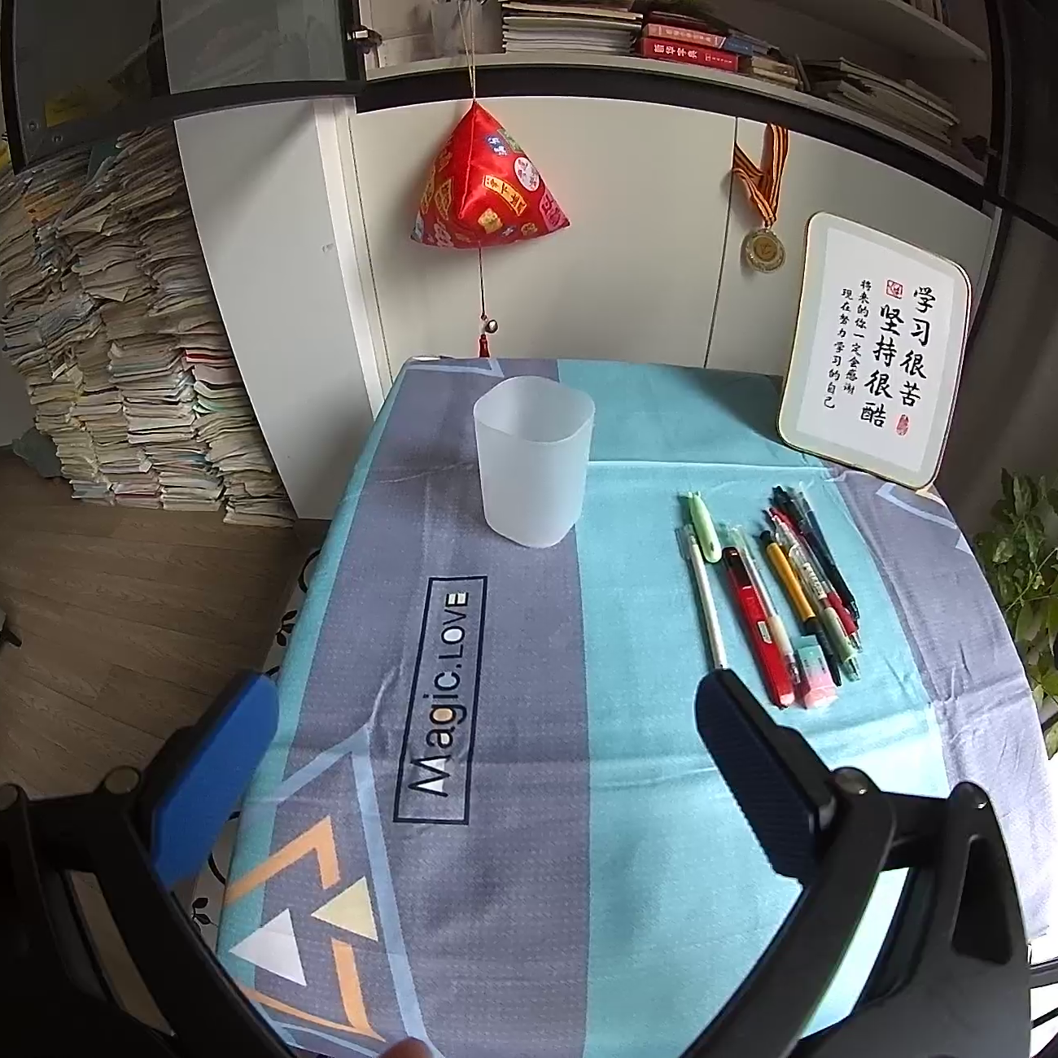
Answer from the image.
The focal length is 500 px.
The position of the red pyramid ornament at column 483, row 196, relative to the white pen at column 686, row 534 in the camera's left/right, up/down and forward/back directions, is 155 mm left, 365 mm up and 102 mm forward.
The translation of the red pyramid ornament at column 483, row 196 that puts it where the frosted plastic cup at column 532, row 424 is, in camera coordinates, is 38 mm right, 289 mm down and 114 mm back.
